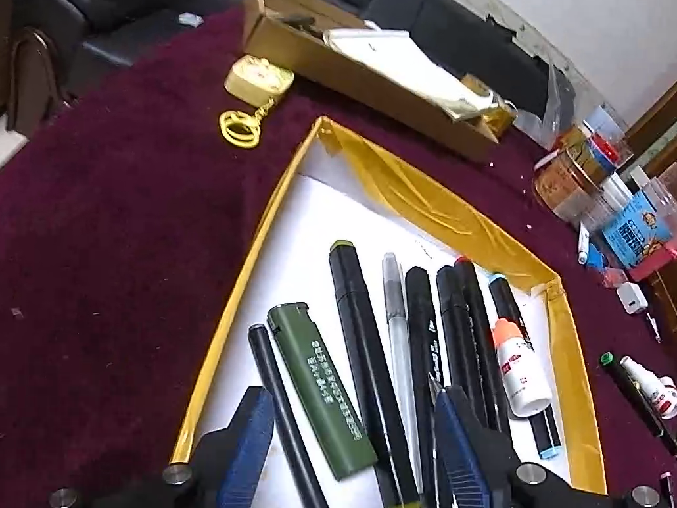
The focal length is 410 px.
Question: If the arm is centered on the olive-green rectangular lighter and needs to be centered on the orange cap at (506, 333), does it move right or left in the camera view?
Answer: Right.

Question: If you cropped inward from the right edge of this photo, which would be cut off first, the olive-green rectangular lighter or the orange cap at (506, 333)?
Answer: The orange cap.

